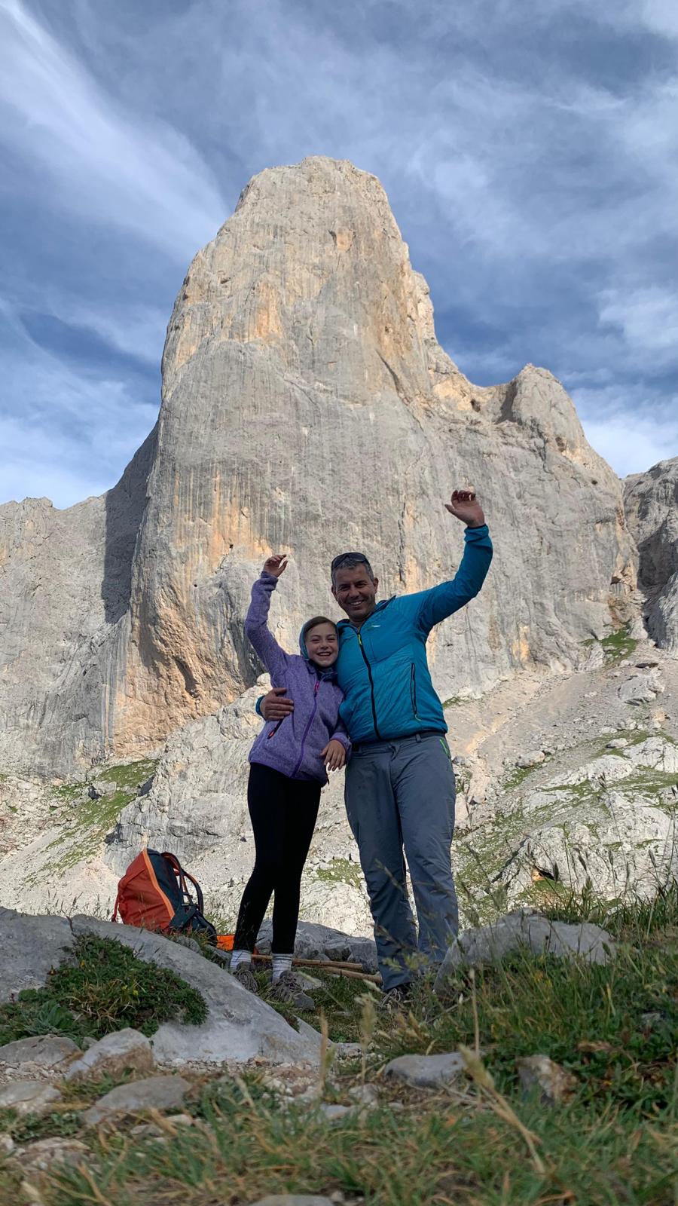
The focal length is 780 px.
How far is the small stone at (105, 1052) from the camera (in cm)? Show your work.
Opposite edges: (65, 1072), (154, 1056)
Physical size ≈ 32.5 cm
Size in pixels = √((154 - 65)² + (1072 - 1056)²) = 90 px
Distance = focal length × physical size / size in pixels = 780 × 32.5 / 90 = 281.7 cm
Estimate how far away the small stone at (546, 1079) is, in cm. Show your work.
Opposite edges: (517, 1059), (567, 1096)
Physical size ≈ 17.8 cm
Size in pixels = √((567 - 517)² + (1096 - 1059)²) = 62 px
Distance = focal length × physical size / size in pixels = 780 × 17.8 / 62 = 223.9 cm
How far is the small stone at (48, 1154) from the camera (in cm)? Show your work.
Opposite edges: (16, 1158), (88, 1148)
Physical size ≈ 19.0 cm
Size in pixels = √((88 - 16)² + (1158 - 1148)²) = 73 px
Distance = focal length × physical size / size in pixels = 780 × 19.0 / 73 = 203.0 cm
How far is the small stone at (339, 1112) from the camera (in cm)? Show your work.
Opposite edges: (319, 1112), (354, 1112)
Physical size ≈ 10.2 cm
Size in pixels = 354 - 319 = 35 px
Distance = focal length × physical size / size in pixels = 780 × 10.2 / 35 = 227.3 cm
